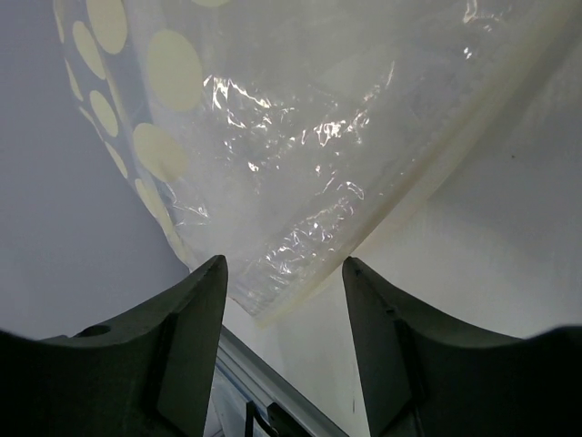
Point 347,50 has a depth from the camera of 16.4 cm.
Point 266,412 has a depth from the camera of 39.6 cm.
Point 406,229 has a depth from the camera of 17.8 cm.
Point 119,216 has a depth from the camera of 44.4 cm.
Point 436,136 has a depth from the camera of 14.7 cm.
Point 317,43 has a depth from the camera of 17.4 cm.
